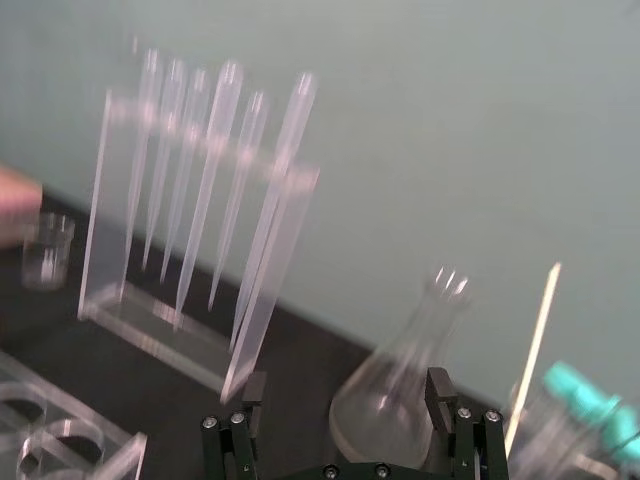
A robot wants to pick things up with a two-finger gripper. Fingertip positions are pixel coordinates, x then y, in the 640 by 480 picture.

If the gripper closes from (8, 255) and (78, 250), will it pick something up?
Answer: Yes

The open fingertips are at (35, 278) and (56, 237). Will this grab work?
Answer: Yes

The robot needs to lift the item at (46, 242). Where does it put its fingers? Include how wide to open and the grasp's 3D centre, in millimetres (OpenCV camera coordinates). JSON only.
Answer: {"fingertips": [[5, 255], [84, 256]], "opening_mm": 61, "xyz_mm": [-260, 9, 367]}

